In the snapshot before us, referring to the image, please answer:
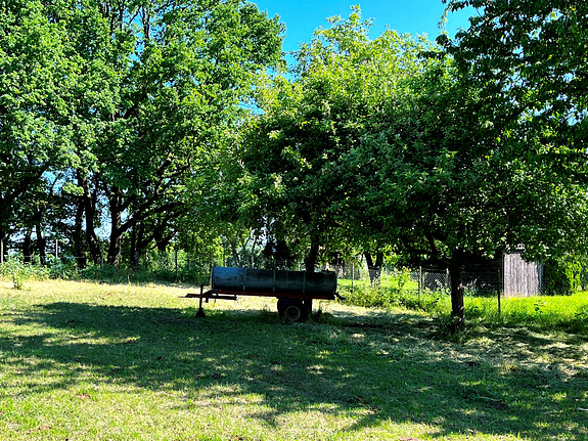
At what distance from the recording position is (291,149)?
11.7m

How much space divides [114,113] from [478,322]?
1927 centimetres

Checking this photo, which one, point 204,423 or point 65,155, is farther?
point 65,155

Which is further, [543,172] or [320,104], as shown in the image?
[320,104]

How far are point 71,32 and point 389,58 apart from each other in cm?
1738

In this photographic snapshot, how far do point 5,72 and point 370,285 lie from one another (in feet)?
58.7

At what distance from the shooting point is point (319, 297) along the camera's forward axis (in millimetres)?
12366

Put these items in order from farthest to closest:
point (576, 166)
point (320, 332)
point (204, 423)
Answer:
point (320, 332)
point (576, 166)
point (204, 423)

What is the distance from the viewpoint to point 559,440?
203 inches

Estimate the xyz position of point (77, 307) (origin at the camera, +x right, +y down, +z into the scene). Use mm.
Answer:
(-5918, 2373, 13592)

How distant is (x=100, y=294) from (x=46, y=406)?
12641 mm

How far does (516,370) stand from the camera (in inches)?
331

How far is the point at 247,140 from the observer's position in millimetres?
13376

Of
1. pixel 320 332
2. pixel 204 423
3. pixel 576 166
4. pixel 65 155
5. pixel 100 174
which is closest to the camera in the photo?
pixel 204 423

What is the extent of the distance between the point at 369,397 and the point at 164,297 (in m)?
12.7

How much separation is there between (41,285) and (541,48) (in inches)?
701

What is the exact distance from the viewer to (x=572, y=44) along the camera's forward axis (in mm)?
7739

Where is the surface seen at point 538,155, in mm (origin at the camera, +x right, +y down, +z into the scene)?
(4464, -1196, 8938)

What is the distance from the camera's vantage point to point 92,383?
6293 mm

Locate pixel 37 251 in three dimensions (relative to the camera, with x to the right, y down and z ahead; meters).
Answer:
(-17.13, 2.05, 33.28)

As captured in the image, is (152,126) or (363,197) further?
(152,126)

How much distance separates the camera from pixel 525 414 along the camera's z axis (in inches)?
239

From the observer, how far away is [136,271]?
27598 millimetres
